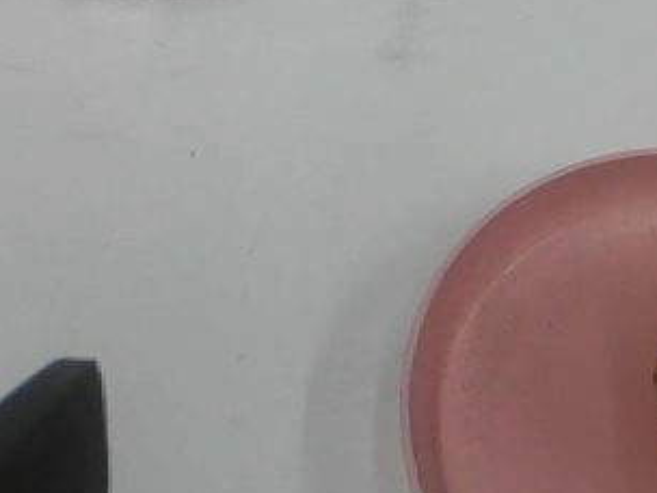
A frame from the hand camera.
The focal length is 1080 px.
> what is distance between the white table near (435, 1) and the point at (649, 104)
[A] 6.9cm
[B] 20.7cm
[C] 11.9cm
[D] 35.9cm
[C] 11.9cm
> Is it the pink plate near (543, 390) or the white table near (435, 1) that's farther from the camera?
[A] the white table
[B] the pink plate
[A] the white table
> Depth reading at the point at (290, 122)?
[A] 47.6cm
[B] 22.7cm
[A] 47.6cm
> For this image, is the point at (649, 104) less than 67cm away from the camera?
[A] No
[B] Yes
[B] Yes
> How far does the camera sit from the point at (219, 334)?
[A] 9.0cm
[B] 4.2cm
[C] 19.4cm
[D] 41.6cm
[D] 41.6cm
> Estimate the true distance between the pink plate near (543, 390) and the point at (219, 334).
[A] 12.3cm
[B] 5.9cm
[A] 12.3cm
